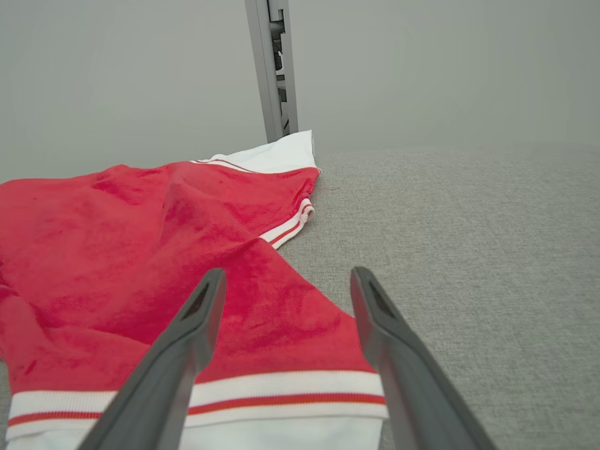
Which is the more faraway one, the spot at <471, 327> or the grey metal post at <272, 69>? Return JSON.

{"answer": "grey metal post at <272, 69>"}

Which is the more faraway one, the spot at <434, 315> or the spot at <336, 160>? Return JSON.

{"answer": "spot at <336, 160>"}

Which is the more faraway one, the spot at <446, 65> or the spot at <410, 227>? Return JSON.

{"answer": "spot at <446, 65>"}

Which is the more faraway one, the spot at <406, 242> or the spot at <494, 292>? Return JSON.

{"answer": "spot at <406, 242>"}

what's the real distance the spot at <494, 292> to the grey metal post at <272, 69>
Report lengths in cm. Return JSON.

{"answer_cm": 55.4}

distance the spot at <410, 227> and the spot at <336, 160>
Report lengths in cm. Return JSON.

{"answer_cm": 14.8}

